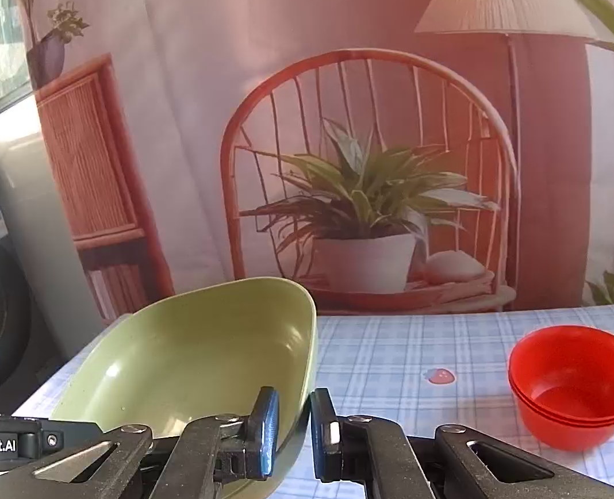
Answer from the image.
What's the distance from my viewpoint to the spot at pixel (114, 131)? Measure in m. From the viewpoint of this photo, the spot at pixel (114, 131) is 0.627 meters away.
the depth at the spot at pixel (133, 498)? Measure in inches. The z-distance from the camera to the spot at pixel (133, 498) is 2.5 inches.
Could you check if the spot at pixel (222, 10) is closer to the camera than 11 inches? Nope
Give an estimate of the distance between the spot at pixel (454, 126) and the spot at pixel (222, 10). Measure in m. Straight-line distance, the spot at pixel (454, 126) to the spot at pixel (222, 10): 0.352 meters.
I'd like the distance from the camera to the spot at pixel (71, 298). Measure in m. The range from the camera to the spot at pixel (71, 298) is 1.236 meters.
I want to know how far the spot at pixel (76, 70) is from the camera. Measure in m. The depth of the spot at pixel (76, 70) is 0.596 meters.
